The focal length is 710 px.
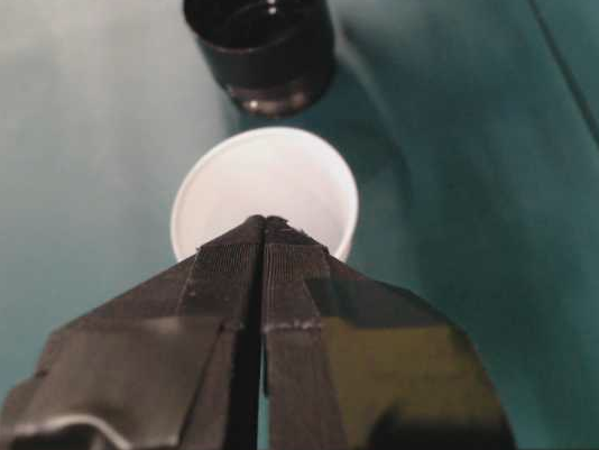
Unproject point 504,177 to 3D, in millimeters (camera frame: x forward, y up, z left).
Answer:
(344, 23, -100)

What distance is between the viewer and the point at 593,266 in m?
0.316

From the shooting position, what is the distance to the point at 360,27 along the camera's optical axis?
402 mm

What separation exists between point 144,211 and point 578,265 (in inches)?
8.61

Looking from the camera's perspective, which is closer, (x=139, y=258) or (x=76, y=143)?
(x=139, y=258)

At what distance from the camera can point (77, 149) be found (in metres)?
0.402

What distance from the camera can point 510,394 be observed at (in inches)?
11.76

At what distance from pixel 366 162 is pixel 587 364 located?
0.471 feet

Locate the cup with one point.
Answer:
[264, 191]

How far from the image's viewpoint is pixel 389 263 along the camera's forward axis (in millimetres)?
336

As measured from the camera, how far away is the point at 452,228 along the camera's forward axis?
13.29 inches

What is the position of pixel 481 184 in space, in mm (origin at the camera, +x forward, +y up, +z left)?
(345, 20, -89)

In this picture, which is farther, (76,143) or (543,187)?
(76,143)

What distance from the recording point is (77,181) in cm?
39.3

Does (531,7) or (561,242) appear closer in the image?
(561,242)

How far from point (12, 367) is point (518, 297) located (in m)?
0.248

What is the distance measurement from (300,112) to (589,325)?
0.601 ft

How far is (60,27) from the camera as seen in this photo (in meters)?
0.450
